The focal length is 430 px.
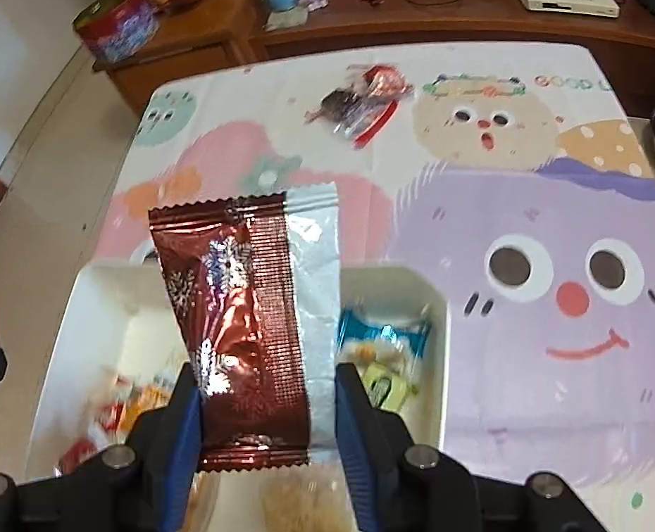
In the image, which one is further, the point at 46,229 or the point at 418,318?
the point at 46,229

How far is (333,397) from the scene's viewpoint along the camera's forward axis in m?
0.11

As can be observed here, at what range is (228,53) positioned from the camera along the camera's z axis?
107.8 cm

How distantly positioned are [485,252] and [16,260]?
70.23 inches

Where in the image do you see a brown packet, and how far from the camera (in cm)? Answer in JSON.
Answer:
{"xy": [248, 320], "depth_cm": 10.9}

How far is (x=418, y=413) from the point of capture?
1.031ft

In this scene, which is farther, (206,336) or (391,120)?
(391,120)

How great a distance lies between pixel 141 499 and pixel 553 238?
393mm

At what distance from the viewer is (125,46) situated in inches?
40.75

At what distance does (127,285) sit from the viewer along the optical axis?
14.57 inches

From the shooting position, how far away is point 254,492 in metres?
0.31

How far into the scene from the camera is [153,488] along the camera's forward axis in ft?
0.23

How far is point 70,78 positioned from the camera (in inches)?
81.51

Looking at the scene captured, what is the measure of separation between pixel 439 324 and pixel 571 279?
151mm

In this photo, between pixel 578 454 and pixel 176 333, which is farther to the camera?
pixel 176 333

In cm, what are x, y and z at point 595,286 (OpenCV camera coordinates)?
(24.4, 1.8, 33.5)

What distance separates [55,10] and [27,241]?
1.55m

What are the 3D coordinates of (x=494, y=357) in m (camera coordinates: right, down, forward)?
(0.137, 0.073, 0.329)
